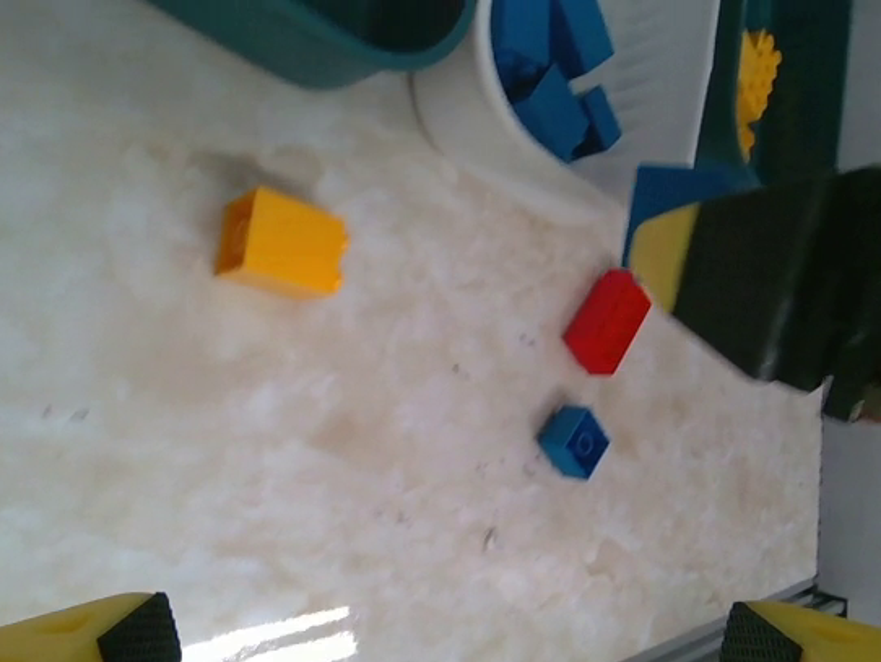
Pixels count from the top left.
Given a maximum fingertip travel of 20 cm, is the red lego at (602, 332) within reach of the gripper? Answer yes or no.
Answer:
no
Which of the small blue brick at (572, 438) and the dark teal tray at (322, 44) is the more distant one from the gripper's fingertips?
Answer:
the small blue brick
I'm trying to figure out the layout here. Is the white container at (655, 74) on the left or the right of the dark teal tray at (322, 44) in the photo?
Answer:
right
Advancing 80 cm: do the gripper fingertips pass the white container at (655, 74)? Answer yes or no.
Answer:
yes
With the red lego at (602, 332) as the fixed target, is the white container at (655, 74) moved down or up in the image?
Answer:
down
